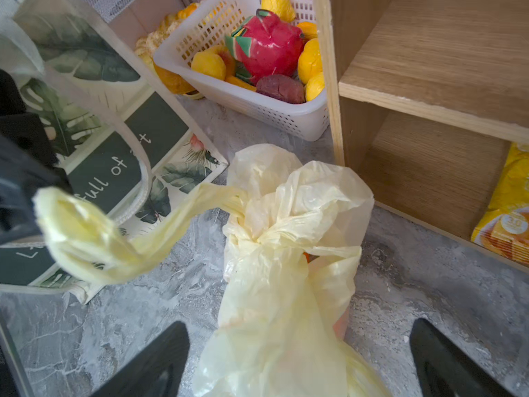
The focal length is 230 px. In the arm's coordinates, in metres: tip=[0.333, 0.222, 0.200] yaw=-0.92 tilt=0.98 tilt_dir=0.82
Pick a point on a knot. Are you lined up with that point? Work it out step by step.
Knot: at (258, 231)
Spot straight below the gripper: (336, 332)
Gap right in the picture ≈ -0.029 m
Gap up in the picture ≈ 0.054 m
Picture right, in the arm's axes = (cos(yaw), sin(yaw)) = (cos(-0.92), sin(-0.92)) = (0.606, -0.796)
Picture up, in the arm's axes = (-sin(yaw), cos(yaw)) = (0.796, 0.606)
Move = gap right * picture right + gap up * picture up = -0.029 * (0.606, -0.796) + 0.054 * (0.796, 0.606) = (0.025, 0.056) m
Target = tip + move = (0.333, 0.222) + (0.025, 0.056) = (0.358, 0.278) m
Distance to move = sqrt(0.025^2 + 0.056^2) = 0.061 m
Lined up (within 0.02 m)? 0.061 >= 0.02, so no
